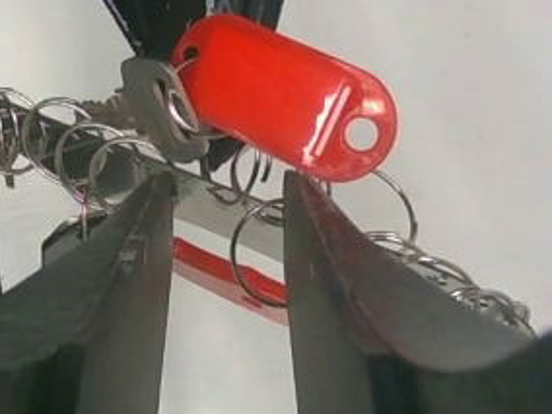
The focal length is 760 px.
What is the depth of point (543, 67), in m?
0.489
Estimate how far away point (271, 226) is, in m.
0.173
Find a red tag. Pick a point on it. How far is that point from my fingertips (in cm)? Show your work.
Where the fingertips would meet: pixel (226, 193), depth: about 14.9 cm
Red tag: pixel (306, 107), depth: about 14.7 cm
Forward = object depth - fingertip depth = 14.7 - 14.9 = -0.2 cm
Right of the fingertips: about 1.5 cm
Down from the fingertips: about -1.7 cm
Straight-line distance = sqrt(forward^2 + right^2 + down^2) = sqrt((-0.2)^2 + 1.5^2 + (-1.7)^2) = 2.3 cm
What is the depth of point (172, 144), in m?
0.168
